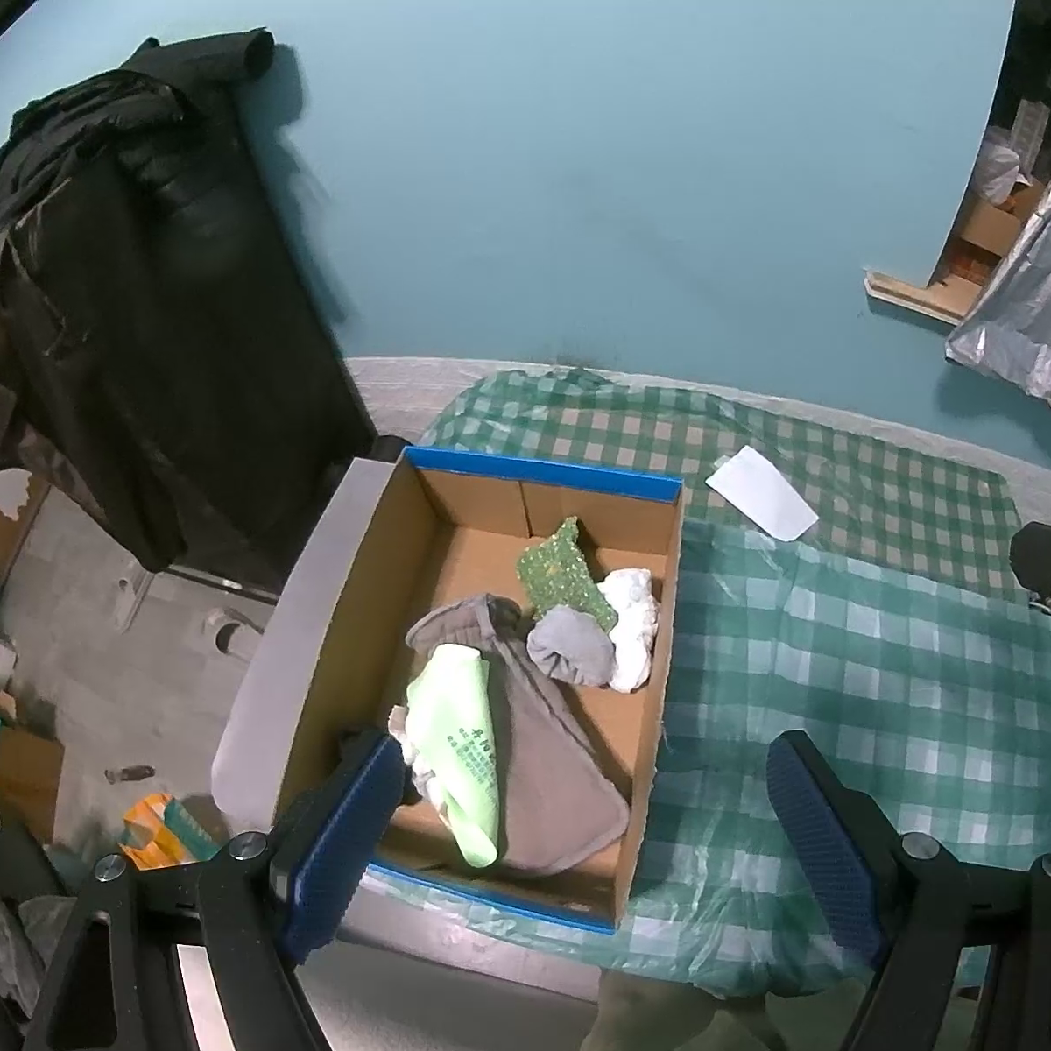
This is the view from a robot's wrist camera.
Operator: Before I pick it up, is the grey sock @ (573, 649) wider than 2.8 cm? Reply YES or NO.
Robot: YES
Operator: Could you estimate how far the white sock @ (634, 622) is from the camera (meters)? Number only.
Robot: 0.401
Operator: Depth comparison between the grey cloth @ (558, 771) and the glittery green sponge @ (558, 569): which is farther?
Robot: glittery green sponge
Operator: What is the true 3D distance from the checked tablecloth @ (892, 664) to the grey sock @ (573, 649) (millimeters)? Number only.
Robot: 291
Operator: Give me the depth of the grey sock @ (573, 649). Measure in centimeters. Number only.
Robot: 38.6
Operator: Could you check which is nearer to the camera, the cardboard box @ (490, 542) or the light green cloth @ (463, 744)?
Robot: light green cloth
